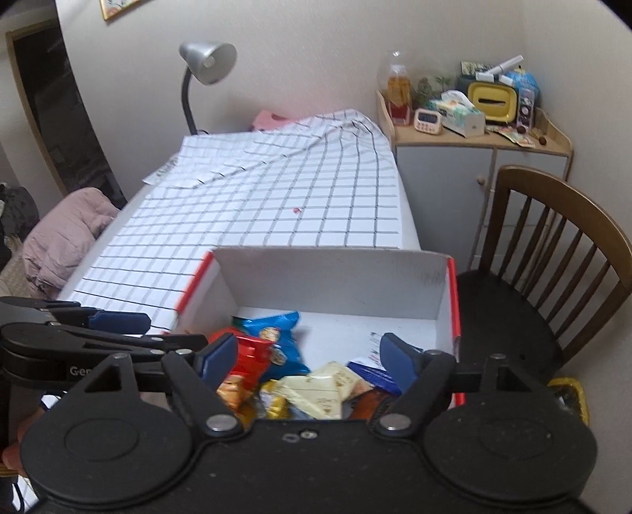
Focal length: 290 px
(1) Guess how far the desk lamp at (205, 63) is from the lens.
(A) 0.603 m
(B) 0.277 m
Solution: (A)
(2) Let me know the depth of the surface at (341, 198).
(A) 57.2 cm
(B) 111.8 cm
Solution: (A)
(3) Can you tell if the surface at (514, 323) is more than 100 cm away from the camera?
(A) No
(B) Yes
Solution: (A)
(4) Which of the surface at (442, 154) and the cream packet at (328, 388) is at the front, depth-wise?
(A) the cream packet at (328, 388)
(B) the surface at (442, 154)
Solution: (A)
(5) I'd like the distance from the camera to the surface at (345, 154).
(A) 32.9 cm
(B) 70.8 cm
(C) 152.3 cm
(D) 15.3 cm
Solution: (B)
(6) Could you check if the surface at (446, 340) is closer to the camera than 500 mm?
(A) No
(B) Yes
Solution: (B)
